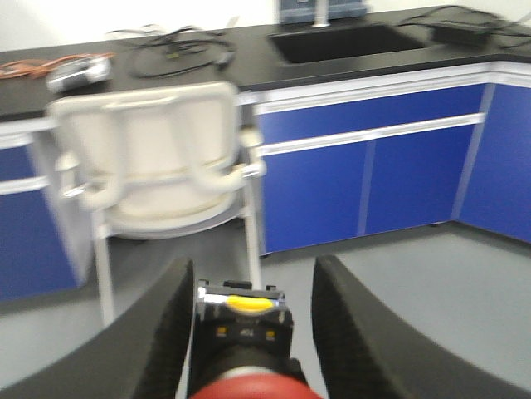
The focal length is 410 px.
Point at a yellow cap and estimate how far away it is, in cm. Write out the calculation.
Location: (244, 303)
Edges: (226, 302), (273, 306)
Span in the image = √((273 - 226)² + (306 - 302)²) = 47 px
Actual span ≈ 1.4 cm
Depth = focal length × actual span / span in the image = 410 × 1.4 / 47 = 12.2 cm
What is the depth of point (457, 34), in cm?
138.6
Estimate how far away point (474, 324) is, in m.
1.353
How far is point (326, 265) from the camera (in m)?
0.109
